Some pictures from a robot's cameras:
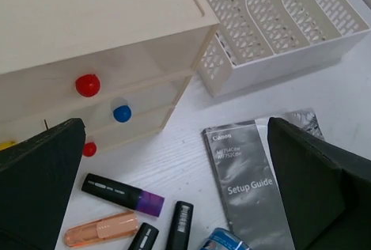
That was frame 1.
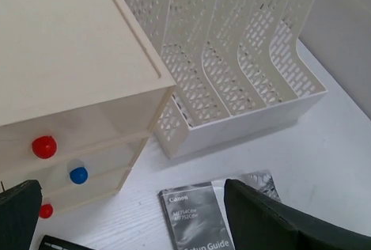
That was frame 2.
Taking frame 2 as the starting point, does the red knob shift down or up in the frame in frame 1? Up.
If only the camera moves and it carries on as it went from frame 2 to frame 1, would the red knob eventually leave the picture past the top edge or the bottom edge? The top edge.
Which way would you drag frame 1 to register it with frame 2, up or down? Down.
